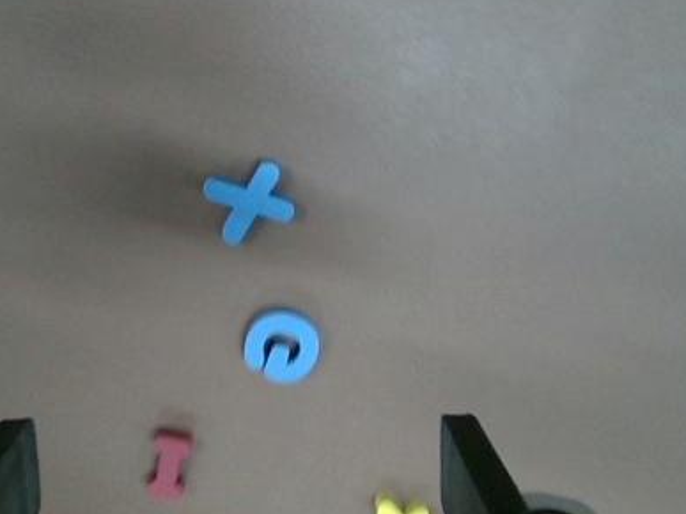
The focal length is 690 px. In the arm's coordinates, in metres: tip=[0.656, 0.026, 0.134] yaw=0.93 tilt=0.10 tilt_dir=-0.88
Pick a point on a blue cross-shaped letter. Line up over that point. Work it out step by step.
Blue cross-shaped letter: at (252, 201)
Where the gripper would land: (263, 254)
Error right in the image ≈ -0.003 m
Error up in the image ≈ 0.026 m
Image right, in the arm's axes = (cos(yaw), sin(yaw)) = (cos(0.93), sin(0.93)) = (0.598, 0.802)
Image up, in the arm's axes = (-sin(yaw), cos(yaw)) = (-0.802, 0.598)
Move = error right * image right + error up * image up = -0.003 * (0.598, 0.802) + 0.026 * (-0.802, 0.598) = (-0.023, 0.013) m
Goal = tip + move = (0.656, 0.026) + (-0.023, 0.013) = (0.633, 0.039) m
Distance to move = sqrt((-0.023)^2 + 0.013^2) = 0.026 m
Already lined up (within 0.02 m)? 0.026 >= 0.02, so no
